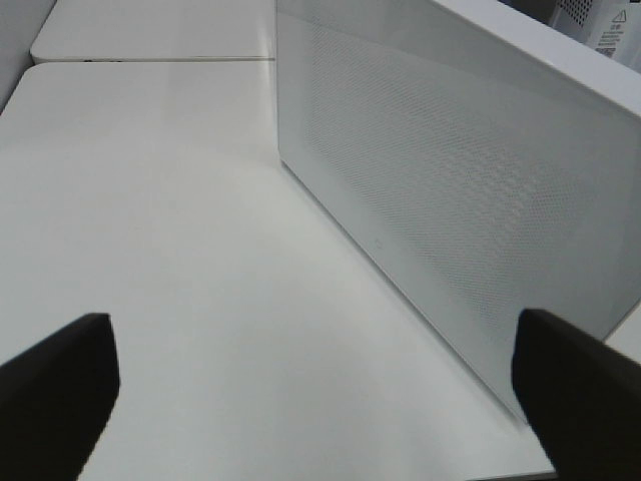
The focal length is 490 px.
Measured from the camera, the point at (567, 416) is 10.0 centimetres away.
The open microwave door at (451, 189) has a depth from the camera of 32.0 centimetres.
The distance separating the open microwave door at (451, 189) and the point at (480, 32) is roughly 10.0 centimetres.
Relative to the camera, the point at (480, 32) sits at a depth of 25.6 centimetres.
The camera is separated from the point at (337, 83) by 38.6 centimetres.
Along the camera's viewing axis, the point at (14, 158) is 54.1 centimetres out.
